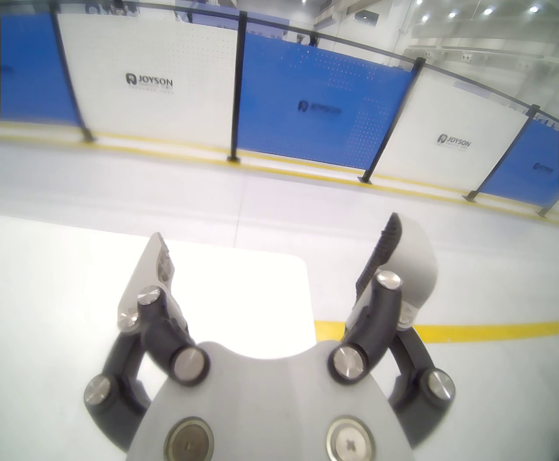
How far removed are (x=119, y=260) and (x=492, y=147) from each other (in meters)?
3.213

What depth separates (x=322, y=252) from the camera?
139.1cm

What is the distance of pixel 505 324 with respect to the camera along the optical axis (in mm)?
1201

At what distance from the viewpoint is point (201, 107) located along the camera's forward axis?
6.095ft

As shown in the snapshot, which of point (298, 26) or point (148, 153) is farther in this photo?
point (148, 153)

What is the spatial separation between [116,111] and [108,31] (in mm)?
630

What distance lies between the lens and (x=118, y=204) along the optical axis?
4.712 feet

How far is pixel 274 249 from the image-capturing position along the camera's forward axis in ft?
4.425

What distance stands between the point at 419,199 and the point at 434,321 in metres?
1.453

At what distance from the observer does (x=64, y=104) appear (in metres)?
1.802

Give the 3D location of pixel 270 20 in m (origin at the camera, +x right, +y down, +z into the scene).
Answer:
(-0.054, -1.516, 1.496)

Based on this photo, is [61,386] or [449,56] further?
[449,56]

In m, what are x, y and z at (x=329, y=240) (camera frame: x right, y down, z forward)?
(0.369, 0.126, 1.490)

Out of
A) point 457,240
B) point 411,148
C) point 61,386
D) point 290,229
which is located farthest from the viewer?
point 411,148

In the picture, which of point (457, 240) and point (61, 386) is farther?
point (457, 240)

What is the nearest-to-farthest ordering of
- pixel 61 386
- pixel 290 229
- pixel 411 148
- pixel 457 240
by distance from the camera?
pixel 61 386
pixel 290 229
pixel 457 240
pixel 411 148

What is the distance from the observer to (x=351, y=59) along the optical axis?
1632 millimetres

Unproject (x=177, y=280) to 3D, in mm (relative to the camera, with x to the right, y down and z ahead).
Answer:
(-194, 111, 404)

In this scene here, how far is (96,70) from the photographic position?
64.53 inches

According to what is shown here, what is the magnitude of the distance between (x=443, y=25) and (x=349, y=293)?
281.5cm

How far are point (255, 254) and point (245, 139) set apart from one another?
180.7cm

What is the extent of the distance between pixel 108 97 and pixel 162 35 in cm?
75.9

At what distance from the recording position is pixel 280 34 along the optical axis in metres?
1.542
